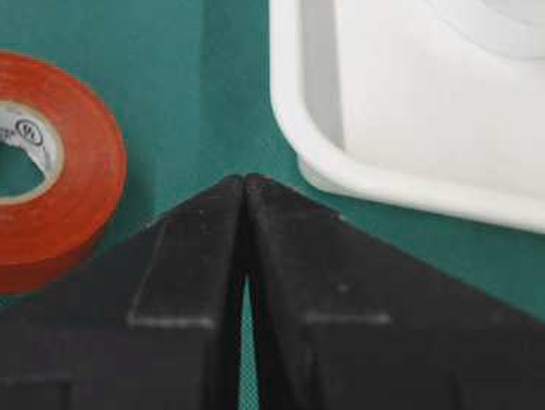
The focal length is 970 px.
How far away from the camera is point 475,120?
31.3 cm

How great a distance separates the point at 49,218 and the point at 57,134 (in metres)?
0.025

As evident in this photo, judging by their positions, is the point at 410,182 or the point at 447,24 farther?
the point at 447,24

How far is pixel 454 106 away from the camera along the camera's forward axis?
0.314 m

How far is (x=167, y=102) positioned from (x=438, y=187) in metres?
0.078

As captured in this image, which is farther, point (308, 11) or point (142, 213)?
point (308, 11)

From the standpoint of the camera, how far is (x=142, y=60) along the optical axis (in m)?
0.273

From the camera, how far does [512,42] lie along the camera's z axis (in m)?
0.329

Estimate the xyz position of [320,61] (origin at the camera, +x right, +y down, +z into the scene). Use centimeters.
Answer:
(1.5, -4.5, 30.2)

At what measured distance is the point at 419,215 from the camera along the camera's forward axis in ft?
0.914

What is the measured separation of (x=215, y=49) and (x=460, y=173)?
3.31 inches

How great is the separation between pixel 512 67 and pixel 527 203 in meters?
0.092

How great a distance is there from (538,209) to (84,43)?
0.430 ft

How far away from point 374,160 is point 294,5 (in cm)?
5.5

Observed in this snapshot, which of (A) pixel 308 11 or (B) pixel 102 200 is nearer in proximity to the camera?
(B) pixel 102 200

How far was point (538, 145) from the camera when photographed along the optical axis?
0.315 meters

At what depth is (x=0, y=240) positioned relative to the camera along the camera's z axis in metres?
0.208

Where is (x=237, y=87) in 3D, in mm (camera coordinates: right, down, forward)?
(-10, -34, 279)

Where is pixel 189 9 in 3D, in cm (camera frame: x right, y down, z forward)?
(-2.5, -5.9, 28.9)

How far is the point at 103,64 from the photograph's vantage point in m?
0.268

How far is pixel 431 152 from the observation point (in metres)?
0.300
